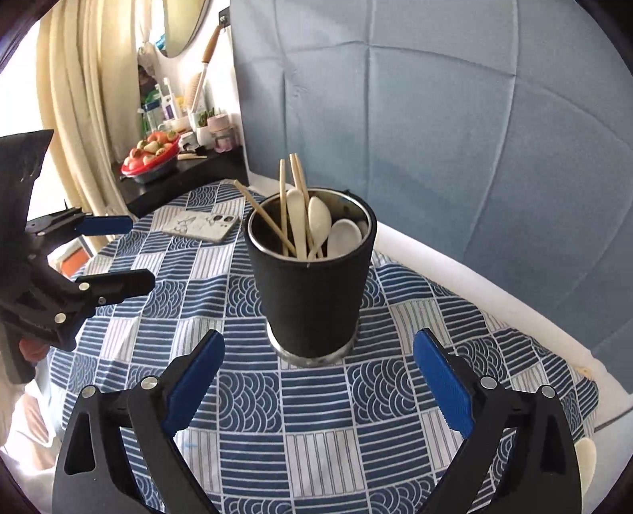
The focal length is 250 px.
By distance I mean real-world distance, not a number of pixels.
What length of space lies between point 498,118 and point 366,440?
0.396 metres

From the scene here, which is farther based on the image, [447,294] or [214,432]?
[447,294]

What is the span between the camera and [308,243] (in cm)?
23.0

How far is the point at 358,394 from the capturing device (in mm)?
236

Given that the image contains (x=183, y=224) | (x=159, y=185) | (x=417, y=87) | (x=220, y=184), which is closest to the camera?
(x=417, y=87)

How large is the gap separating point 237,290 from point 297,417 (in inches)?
7.78

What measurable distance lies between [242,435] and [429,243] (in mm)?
392

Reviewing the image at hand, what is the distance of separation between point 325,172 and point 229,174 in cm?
31.2

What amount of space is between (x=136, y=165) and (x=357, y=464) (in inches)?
27.36

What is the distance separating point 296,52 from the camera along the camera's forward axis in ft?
1.087

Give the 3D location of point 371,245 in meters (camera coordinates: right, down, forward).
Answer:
(0.041, -0.009, 0.179)

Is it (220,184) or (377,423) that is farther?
(220,184)

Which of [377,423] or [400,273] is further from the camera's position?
[400,273]

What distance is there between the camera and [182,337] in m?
0.283

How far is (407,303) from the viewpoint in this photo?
0.320 metres

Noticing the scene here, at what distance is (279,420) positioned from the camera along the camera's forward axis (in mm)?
216

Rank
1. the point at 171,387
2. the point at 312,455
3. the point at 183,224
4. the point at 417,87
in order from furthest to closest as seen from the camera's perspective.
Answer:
the point at 183,224
the point at 417,87
the point at 312,455
the point at 171,387

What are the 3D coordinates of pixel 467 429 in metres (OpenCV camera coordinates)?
(0.049, 0.055, 0.053)

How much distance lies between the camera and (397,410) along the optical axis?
21.9cm

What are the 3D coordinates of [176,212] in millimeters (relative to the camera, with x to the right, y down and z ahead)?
(-325, -107, 502)

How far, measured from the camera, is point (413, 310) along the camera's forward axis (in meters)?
0.310

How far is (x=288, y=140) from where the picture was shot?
1.590ft

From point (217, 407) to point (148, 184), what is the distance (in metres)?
0.549
